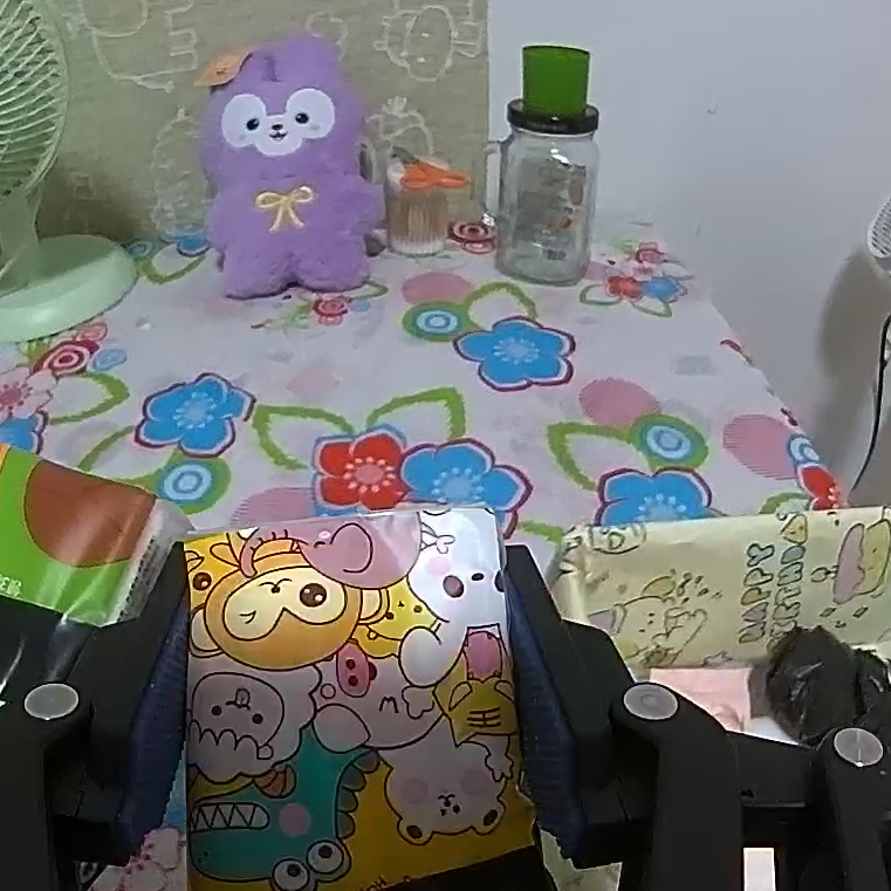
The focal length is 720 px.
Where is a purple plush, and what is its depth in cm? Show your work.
Pixel: (280, 137)
Edges: (207, 174), (359, 158)
Apparent size = sqrt((359 - 207)^2 + (174 - 158)^2) = 153 px
True size ≈ 12.2 cm
Depth = focal length * true size / apparent size = 720 * 12.2 / 153 = 57.4 cm
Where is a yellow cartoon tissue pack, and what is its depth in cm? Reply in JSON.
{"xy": [364, 861], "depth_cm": 7.8}
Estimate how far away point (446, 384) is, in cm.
46.2
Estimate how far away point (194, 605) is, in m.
0.100
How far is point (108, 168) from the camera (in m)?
0.653
